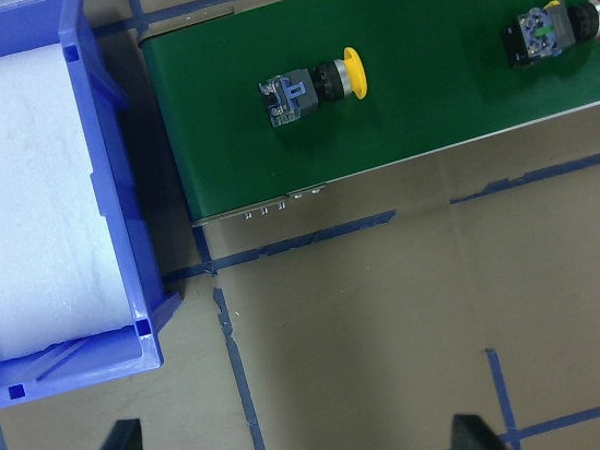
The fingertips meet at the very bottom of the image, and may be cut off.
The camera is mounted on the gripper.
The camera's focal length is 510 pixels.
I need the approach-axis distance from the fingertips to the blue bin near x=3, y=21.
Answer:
About 269 millimetres along the axis.
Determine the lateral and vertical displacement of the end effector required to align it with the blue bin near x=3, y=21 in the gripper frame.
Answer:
It's 214 millimetres left and 213 millimetres up.
